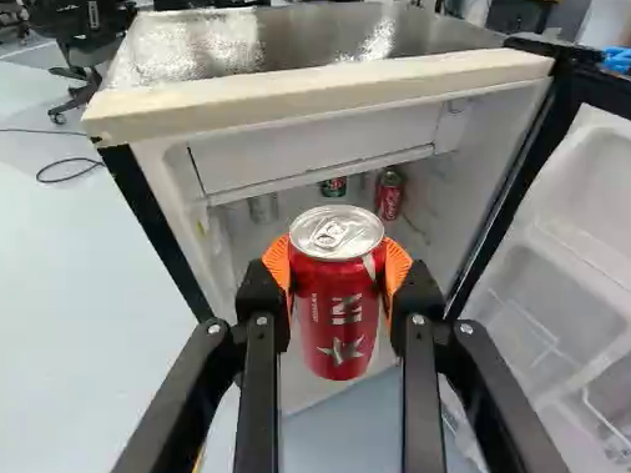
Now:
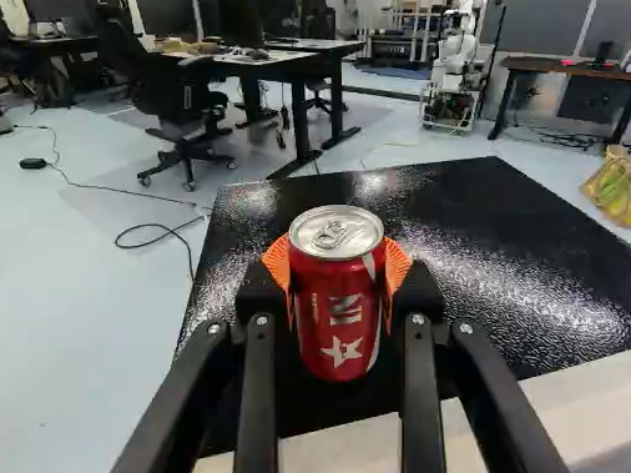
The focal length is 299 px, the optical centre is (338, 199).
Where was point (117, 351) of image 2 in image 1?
[61, 269]
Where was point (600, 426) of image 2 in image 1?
[425, 71]
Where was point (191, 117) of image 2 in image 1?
[101, 44]
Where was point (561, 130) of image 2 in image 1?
hidden
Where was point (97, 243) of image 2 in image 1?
[16, 182]
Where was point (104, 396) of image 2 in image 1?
[54, 305]
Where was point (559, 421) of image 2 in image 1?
[398, 71]
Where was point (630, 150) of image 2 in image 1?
hidden
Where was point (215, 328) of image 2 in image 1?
on the gripper
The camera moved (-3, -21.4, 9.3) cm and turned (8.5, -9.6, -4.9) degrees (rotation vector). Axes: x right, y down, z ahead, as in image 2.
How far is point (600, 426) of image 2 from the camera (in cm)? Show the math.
Match in image 1: (425, 71)
Lens distortion: too large to triangulate
Depth by eye ≈ 18.3 cm
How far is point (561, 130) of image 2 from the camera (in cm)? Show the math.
Match in image 1: hidden, so can't triangulate
Depth by eye ≈ 290.3 cm
